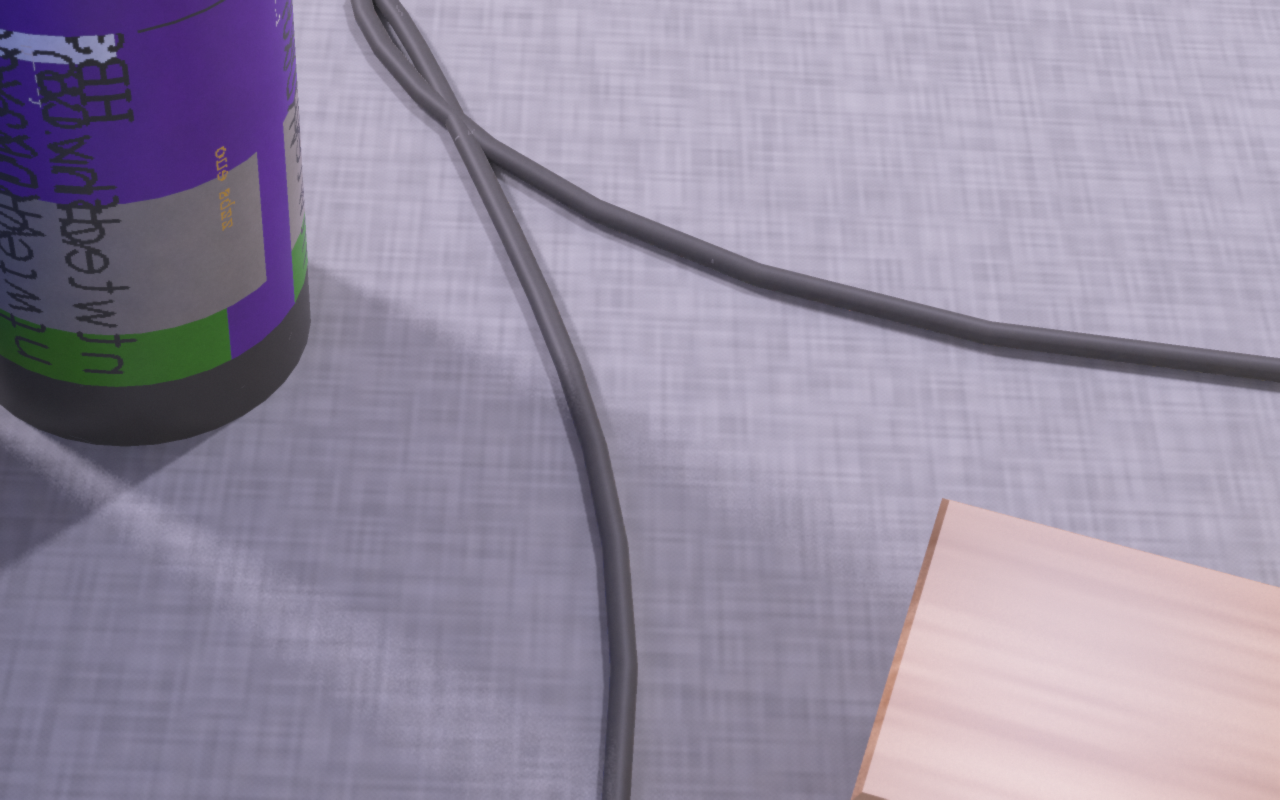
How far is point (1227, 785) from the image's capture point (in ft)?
1.04

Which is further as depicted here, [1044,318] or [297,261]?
[1044,318]

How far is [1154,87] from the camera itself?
0.51m

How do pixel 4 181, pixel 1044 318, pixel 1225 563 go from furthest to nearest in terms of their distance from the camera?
pixel 1044 318 → pixel 1225 563 → pixel 4 181

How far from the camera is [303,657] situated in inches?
15.46

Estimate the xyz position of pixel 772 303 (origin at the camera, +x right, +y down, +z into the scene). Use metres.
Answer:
(0.025, -0.018, 0.455)

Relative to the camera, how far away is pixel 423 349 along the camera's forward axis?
44.1cm

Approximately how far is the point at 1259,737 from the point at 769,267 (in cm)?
15.9

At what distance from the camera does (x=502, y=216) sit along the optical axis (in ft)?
1.51

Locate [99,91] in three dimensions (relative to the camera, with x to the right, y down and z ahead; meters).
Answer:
(-0.081, -0.046, 0.365)

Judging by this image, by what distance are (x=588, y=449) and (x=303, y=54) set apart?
124 mm

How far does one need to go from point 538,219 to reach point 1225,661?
7.13 inches

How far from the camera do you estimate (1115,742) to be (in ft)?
1.06

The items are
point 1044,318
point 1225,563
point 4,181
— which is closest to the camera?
point 4,181

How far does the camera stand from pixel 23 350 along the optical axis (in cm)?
40.9

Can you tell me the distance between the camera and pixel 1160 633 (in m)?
0.34

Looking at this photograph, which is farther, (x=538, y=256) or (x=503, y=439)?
(x=538, y=256)

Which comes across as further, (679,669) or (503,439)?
(503,439)

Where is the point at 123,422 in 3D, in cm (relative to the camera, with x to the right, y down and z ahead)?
(-8.8, 0.4, 41.7)

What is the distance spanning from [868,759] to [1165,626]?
0.05 meters

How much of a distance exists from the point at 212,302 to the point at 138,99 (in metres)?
0.05

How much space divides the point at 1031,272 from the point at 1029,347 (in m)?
0.02

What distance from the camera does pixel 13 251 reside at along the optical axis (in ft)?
1.28
